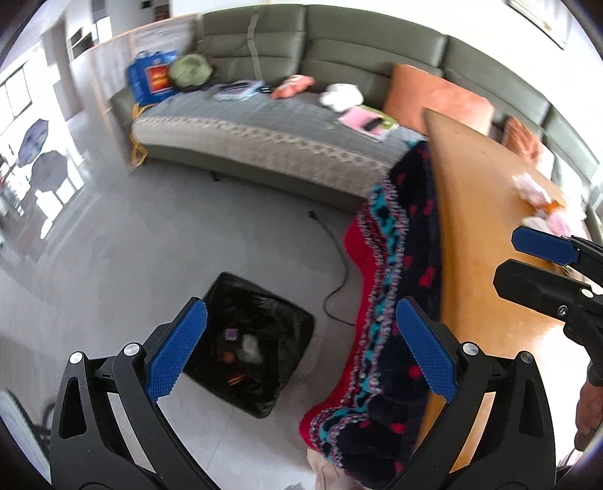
* **pixel (164, 274) z-depth:** 0.886 meters
* **pixel (132, 95) distance to camera:** 0.856 meters
* **straight-line distance pixel (366, 250) to pixel (132, 95):** 1.470 meters
* **viewer distance to pixel (497, 201):** 0.283 meters
* **pixel (366, 250) depth from viewpoint:** 0.761 meters
